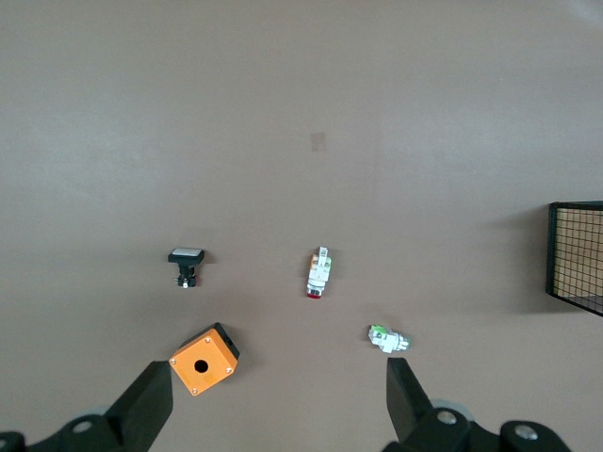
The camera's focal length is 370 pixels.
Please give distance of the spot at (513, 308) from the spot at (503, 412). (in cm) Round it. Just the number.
19
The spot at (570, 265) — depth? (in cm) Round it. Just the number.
58
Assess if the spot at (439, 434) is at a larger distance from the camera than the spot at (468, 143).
No
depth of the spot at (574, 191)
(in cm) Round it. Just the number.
60
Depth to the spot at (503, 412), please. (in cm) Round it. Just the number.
65
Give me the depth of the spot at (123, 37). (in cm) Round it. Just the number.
57
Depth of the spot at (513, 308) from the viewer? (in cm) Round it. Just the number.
62
